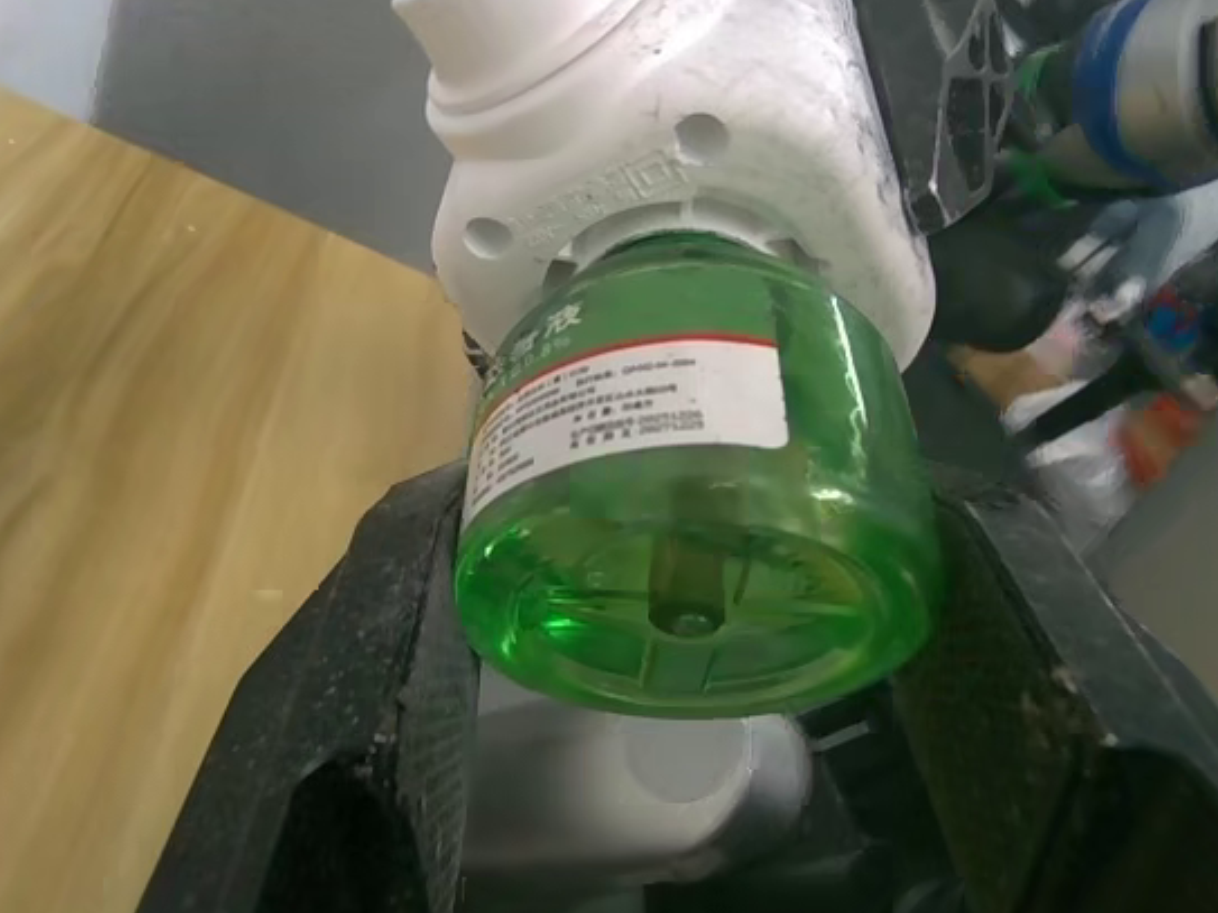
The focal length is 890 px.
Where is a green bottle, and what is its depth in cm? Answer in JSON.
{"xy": [698, 523], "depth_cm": 6.4}
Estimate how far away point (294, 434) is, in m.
0.43
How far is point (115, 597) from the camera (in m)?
0.33
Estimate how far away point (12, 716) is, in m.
0.29
